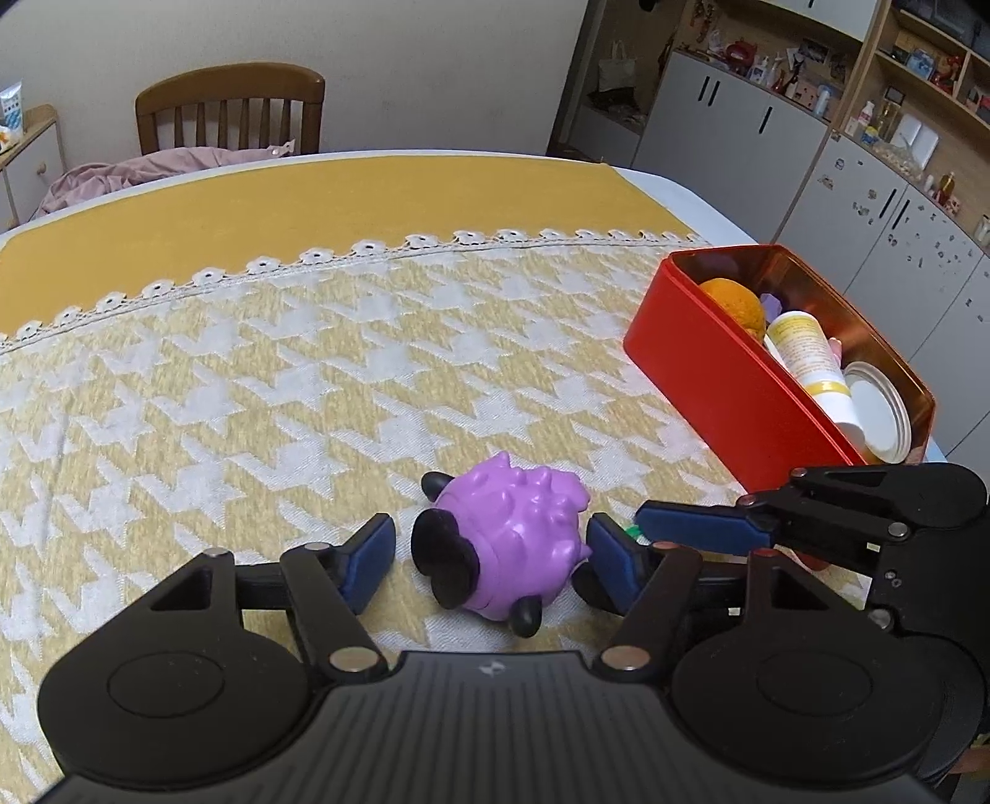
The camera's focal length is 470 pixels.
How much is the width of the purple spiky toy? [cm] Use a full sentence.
The width across the purple spiky toy works out to 5.1 centimetres.
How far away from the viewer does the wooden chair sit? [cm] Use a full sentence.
The scene depth at the wooden chair is 63.9 centimetres.
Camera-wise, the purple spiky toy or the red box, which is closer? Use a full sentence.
Between the red box and the purple spiky toy, the nearer to the camera turns out to be the purple spiky toy.
